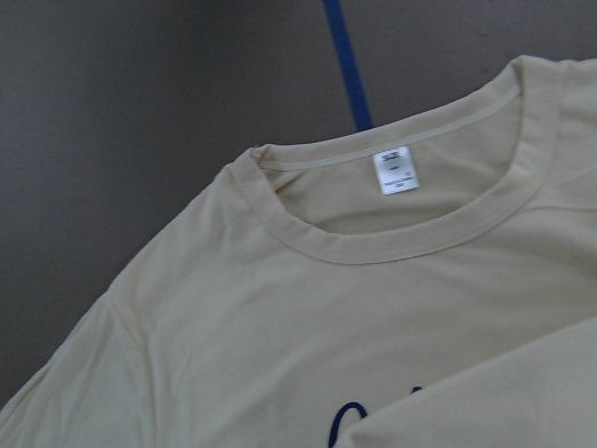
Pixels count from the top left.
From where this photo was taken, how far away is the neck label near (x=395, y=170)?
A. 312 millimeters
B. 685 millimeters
A.
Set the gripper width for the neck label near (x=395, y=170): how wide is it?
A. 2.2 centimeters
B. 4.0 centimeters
A.
